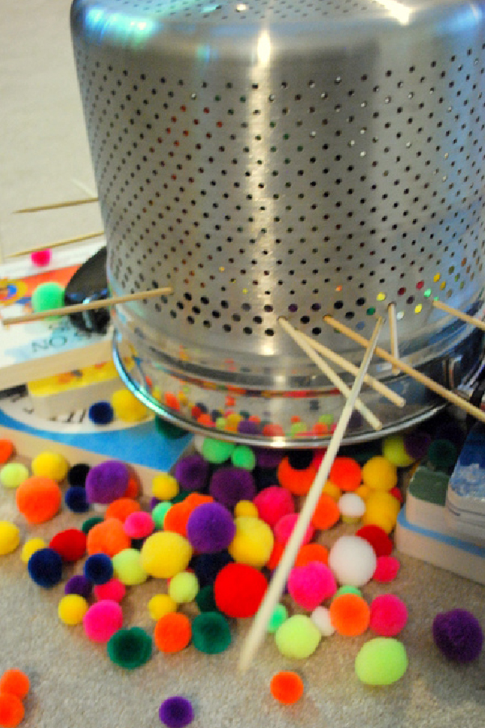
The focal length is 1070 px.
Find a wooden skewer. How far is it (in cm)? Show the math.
Location: (302, 518)
Edge pixels: (242, 668), (380, 319)
Apparent span = √((380 − 242)² + (668 − 319)²) = 375 px
Physical span ≈ 13.8 cm
Distance = focal length × physical span ÷ apparent span = 1070 × 13.8 ÷ 375 = 39.4 cm
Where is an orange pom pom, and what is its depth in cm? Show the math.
Location: (39, 499)
Edge pixels: (32, 523), (44, 477)
Apparent span = √((44 − 32)² + (523 − 477)²) = 48 px
Physical span ≈ 2.6 cm
Distance = focal length × physical span ÷ apparent span = 1070 × 2.6 ÷ 48 = 58.0 cm
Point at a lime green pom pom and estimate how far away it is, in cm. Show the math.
Location: (381, 662)
Edge pixels: (356, 674), (405, 649)
Apparent span = √((405 − 356)² + (674 − 649)²) = 55 px
Physical span ≈ 2.5 cm
Distance = focal length × physical span ÷ apparent span = 1070 × 2.5 ÷ 55 = 48.6 cm
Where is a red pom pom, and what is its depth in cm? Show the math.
Location: (239, 590)
Edge pixels: (233, 616), (245, 564)
Apparent span = √((245 − 233)² + (616 − 564)²) = 53 px
Physical span ≈ 2.6 cm
Distance = focal length × physical span ÷ apparent span = 1070 × 2.6 ÷ 53 = 52.5 cm
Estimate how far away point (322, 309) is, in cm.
51.3
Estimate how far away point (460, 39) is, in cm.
46.8
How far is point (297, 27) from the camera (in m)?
0.457
